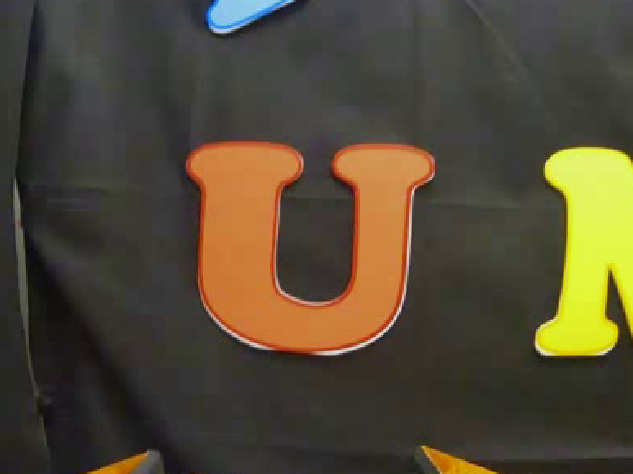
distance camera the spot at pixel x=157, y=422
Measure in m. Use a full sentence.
The camera is separated from the spot at pixel x=157, y=422 by 0.66 meters.
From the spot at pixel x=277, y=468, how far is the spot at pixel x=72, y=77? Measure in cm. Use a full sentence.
The real-world distance between the spot at pixel x=277, y=468 and the spot at pixel x=72, y=77 is approximately 68 centimeters.
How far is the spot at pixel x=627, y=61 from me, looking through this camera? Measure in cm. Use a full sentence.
The spot at pixel x=627, y=61 lies at roughly 56 centimeters from the camera.
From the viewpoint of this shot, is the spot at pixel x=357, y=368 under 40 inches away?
yes
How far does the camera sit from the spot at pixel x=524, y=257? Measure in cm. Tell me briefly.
The depth of the spot at pixel x=524, y=257 is 60 centimeters.
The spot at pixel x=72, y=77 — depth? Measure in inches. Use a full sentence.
The distance from the camera to the spot at pixel x=72, y=77 is 26 inches.
